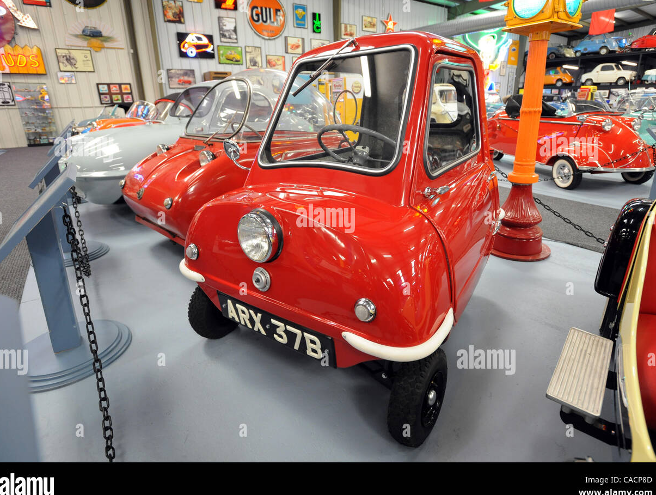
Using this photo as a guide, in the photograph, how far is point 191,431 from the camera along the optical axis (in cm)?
175

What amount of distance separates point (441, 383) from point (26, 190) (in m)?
7.11

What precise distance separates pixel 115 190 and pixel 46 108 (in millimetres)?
9489

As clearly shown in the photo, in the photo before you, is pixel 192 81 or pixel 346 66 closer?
pixel 346 66

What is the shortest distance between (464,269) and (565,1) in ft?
8.43

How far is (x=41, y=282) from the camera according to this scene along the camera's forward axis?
1.99m

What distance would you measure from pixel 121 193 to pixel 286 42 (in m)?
11.1

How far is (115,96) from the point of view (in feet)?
37.7

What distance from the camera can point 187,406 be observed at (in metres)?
1.90

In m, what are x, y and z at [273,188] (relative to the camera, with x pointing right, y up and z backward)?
(-0.28, 0.30, -1.87)

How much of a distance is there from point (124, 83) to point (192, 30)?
2680 millimetres

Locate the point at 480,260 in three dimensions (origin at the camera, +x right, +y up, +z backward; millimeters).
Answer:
(889, -76, -2188)

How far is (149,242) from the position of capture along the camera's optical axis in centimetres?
404

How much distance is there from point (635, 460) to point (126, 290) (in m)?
3.18

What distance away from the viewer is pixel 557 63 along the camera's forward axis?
19122 millimetres

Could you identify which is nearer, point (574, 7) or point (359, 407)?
point (359, 407)

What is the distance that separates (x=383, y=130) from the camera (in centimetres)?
217

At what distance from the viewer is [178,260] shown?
3599 millimetres

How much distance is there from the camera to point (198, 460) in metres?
1.62

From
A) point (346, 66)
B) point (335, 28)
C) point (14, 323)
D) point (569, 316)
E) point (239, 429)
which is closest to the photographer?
point (14, 323)

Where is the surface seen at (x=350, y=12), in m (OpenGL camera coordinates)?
(0.86, 9.04, -14.33)

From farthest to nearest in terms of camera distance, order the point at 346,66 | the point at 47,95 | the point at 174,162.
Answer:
the point at 47,95 > the point at 174,162 > the point at 346,66

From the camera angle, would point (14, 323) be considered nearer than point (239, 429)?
Yes
